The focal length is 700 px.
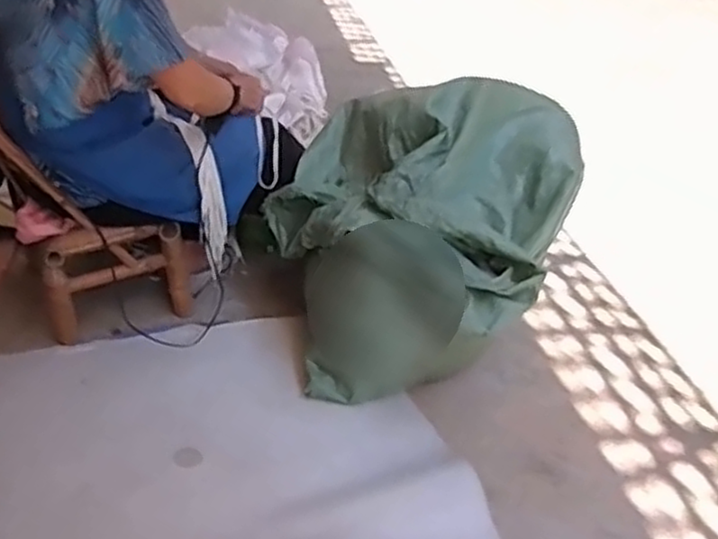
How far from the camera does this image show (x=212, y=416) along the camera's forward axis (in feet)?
4.067

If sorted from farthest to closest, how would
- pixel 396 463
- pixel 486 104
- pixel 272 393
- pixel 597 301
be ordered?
pixel 597 301, pixel 486 104, pixel 272 393, pixel 396 463

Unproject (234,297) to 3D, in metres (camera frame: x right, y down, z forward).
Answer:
(-0.286, 0.070, 1.605)

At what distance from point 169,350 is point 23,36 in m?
0.599

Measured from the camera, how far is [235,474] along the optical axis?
44.88 inches

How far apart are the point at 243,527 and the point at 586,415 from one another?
2.380 feet

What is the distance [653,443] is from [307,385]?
679 millimetres

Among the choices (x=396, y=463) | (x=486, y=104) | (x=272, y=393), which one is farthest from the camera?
(x=486, y=104)

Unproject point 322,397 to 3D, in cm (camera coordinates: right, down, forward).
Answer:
(-7.2, 24.9, 133.1)

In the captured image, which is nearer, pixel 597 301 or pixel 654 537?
pixel 654 537

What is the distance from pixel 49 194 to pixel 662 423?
125.0 centimetres

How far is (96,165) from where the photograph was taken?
121.3 cm

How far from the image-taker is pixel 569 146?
149.6 cm

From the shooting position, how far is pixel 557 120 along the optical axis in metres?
1.502

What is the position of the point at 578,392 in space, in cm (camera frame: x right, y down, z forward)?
(44.2, 25.7, 145.3)

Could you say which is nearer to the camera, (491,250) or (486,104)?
(491,250)

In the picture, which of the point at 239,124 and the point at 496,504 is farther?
the point at 239,124

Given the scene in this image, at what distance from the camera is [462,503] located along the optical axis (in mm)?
1103

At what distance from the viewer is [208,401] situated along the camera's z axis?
1273 millimetres

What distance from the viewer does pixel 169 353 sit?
1391 millimetres

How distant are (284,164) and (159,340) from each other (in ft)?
1.453

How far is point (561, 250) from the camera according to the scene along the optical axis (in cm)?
198.9

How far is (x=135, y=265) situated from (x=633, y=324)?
1.161 meters
